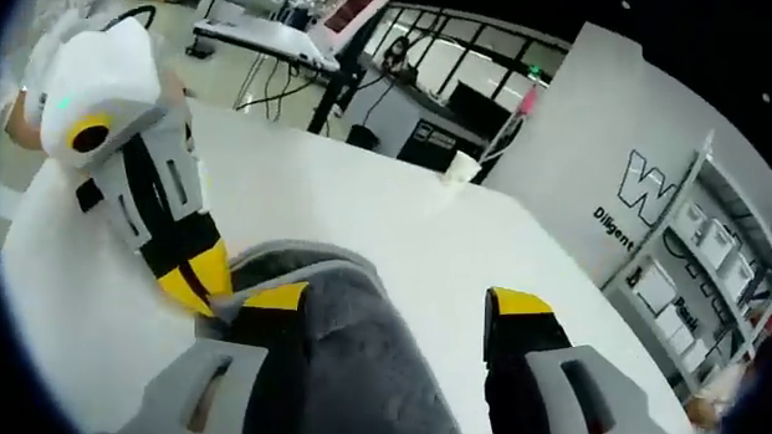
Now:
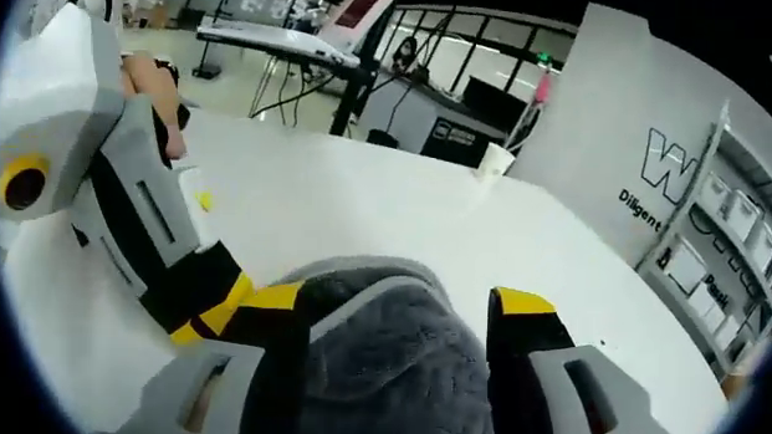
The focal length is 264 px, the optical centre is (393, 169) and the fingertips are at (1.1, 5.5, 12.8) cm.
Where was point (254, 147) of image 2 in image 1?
[240, 140]
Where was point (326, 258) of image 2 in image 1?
[280, 238]
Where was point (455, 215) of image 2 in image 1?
[412, 217]
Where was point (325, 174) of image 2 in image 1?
[296, 170]
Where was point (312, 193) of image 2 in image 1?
[283, 186]
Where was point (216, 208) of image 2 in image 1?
[210, 190]
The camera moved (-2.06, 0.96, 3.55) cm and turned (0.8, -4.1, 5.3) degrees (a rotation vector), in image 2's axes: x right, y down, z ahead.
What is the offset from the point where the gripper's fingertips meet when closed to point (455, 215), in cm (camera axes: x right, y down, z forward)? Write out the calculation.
Match in image 1: (412, 217)
Lens distortion: too large to triangulate
Estimated depth: about 36.8 cm
Right of the camera: about 8.9 cm
Down from the camera: about 6.6 cm
Offset = (right, down, depth) - fingertips = (8.9, 6.6, 36.8) - (1.1, 5.5, 12.8) = (7.8, 1.1, 24.0) cm
Would the fingertips close on that exact spot? no
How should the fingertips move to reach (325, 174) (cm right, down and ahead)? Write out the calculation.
Match in image 1: (296, 170)
Lens distortion: small
Corrected for the turn = (296, 170) rotated by (-0.8, 4.1, -5.3) degrees = (318, 182)
Disparity in y = 182 - 174 = 8 px, too small to triangulate
Estimated depth: about 31.5 cm
Right of the camera: about -8.4 cm
Down from the camera: about 0.6 cm
Offset = (right, down, depth) - fingertips = (-8.4, 0.6, 31.5) - (1.1, 5.5, 12.8) = (-9.5, -4.9, 18.7) cm
Would the fingertips close on that exact spot? no
